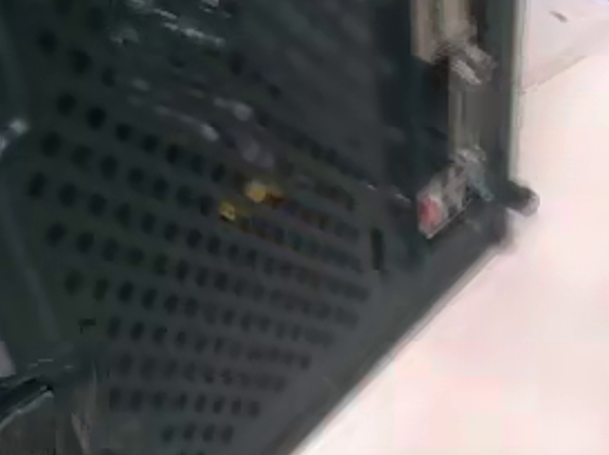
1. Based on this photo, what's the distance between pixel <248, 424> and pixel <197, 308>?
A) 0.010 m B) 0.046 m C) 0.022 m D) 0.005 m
B)
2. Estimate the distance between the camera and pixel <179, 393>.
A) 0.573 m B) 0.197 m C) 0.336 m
B)
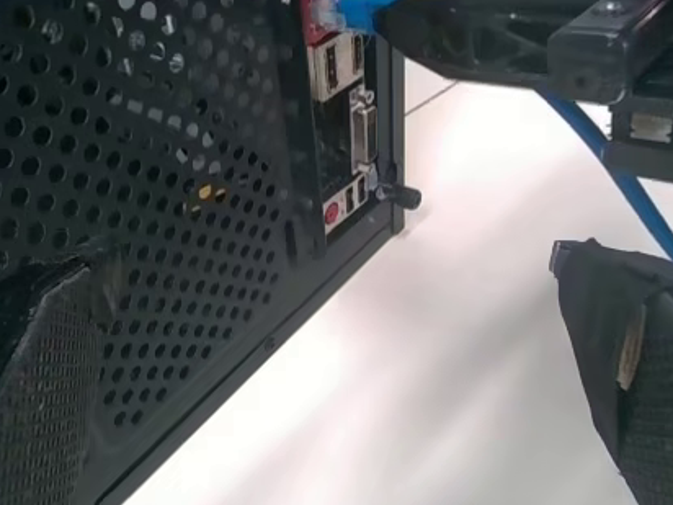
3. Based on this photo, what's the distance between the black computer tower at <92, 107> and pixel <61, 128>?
0.009 m
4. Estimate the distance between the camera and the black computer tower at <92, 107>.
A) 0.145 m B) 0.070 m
A)
